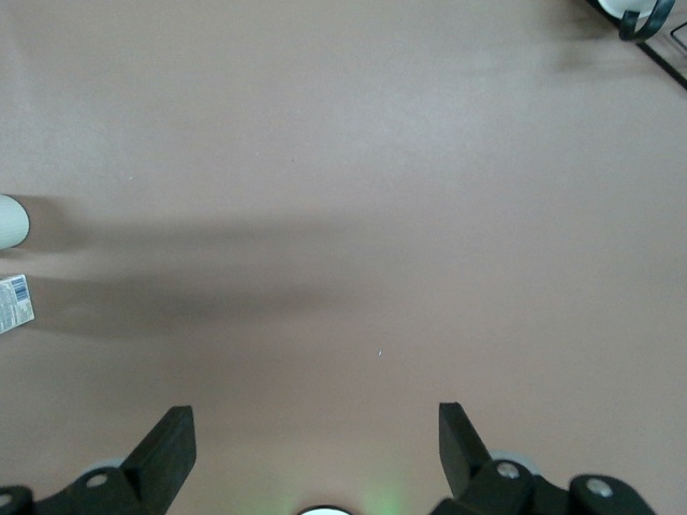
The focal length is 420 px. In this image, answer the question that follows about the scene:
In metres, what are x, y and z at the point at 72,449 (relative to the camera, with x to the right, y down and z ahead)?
(-0.456, 0.317, 0.685)

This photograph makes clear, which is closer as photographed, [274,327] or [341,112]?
[341,112]

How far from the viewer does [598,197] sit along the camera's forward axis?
0.572 m

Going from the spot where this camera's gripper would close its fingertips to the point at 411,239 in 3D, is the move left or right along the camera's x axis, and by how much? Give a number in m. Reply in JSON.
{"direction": "right", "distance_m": 0.104}

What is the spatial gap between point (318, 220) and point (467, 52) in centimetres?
29.6

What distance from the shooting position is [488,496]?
94 millimetres

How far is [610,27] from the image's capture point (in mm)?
524

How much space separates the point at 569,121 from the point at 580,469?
545mm

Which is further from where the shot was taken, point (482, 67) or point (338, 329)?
point (338, 329)

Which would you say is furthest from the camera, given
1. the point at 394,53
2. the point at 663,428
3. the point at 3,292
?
the point at 663,428

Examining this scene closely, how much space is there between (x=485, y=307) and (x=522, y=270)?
2.91 inches

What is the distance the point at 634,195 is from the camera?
56.9 centimetres

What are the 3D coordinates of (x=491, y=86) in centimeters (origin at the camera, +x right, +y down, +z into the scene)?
(19.1, -22.8, 54.3)

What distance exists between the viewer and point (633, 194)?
0.569 m

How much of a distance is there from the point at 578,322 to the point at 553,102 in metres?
0.317

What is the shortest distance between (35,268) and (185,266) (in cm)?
22.8

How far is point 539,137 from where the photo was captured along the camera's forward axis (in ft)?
1.823

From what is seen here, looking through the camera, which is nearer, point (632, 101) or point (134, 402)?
point (632, 101)

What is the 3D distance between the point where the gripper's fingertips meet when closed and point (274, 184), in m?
0.456

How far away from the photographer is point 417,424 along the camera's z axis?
65.8 centimetres

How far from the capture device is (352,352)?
63.3cm

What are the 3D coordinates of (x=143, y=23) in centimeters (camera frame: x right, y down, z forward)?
(-26.5, -30.8, 53.6)

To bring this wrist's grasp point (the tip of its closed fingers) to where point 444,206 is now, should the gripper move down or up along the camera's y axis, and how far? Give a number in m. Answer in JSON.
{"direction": "up", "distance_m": 0.133}

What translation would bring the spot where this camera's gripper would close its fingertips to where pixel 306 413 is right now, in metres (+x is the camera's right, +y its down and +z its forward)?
(-0.052, 0.186, 0.495)

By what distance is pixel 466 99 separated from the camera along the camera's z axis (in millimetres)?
548

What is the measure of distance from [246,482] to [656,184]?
30.41 inches

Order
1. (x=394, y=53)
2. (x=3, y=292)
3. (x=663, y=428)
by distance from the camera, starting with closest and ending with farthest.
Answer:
(x=394, y=53)
(x=3, y=292)
(x=663, y=428)
